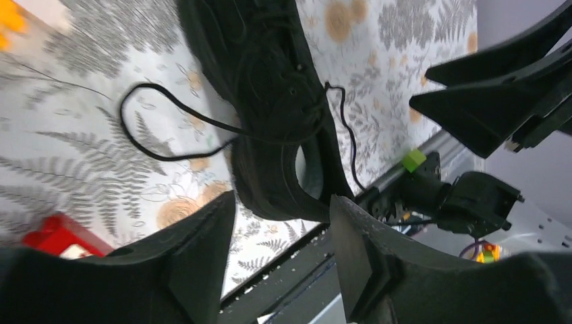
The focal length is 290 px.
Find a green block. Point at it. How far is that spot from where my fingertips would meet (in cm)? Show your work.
Where the fingertips would meet: pixel (283, 201), depth ≈ 14.9 cm
Green block: pixel (415, 158), depth ≈ 48.2 cm
Ahead = object depth - fingertip depth = 48.2 - 14.9 = 33.3 cm
Right of the fingertips ≈ 21.6 cm
Down from the fingertips ≈ -3.0 cm
Total distance = sqrt(ahead^2 + right^2 + down^2) = sqrt(33.3^2 + 21.6^2 + (-3.0)^2) = 39.8 cm
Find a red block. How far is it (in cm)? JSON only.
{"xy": [62, 239], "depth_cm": 20.3}
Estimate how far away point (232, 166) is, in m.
0.305
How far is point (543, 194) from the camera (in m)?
0.639
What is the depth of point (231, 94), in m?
0.252
